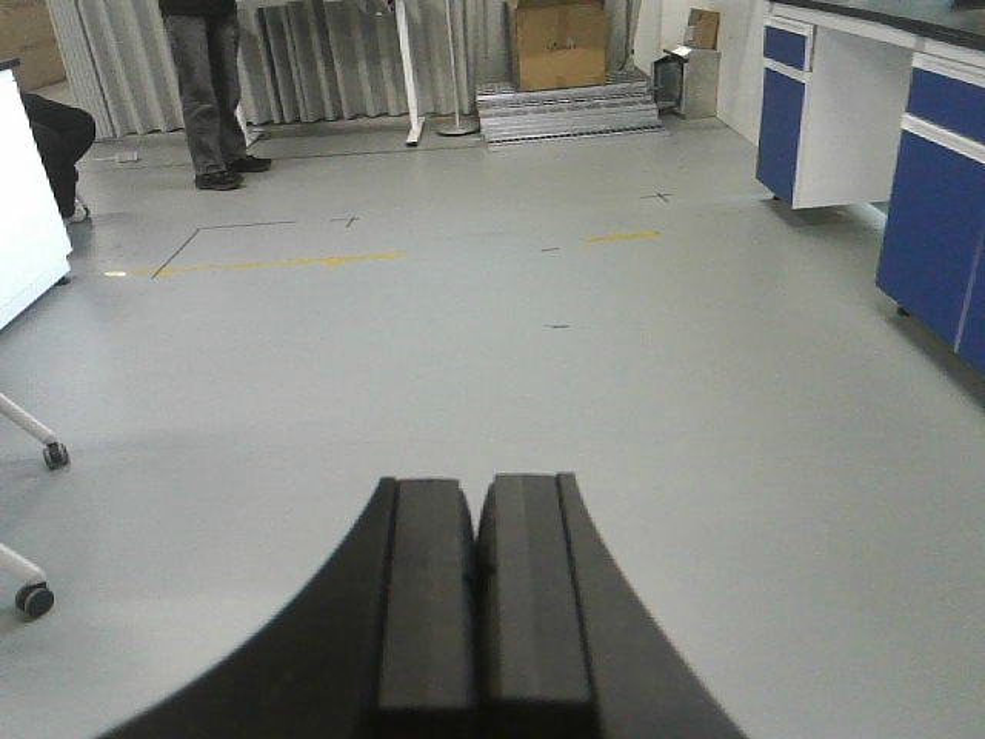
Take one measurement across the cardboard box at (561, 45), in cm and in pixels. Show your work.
Actual size ~ 51.4 cm
Endpoints: (511, 45), (605, 45)
Size in pixels = 605 - 511 = 94 px
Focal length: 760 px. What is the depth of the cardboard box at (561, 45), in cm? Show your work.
Distance from the camera = focal length * actual size / size in pixels = 760 * 51.4 / 94 = 415.6 cm
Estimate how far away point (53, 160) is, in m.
2.925
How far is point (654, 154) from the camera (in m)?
3.671
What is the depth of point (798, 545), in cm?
134.4
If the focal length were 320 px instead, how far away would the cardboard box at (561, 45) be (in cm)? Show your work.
Distance from the camera = focal length * actual size / size in pixels = 320 * 51.4 / 94 = 175.0 cm
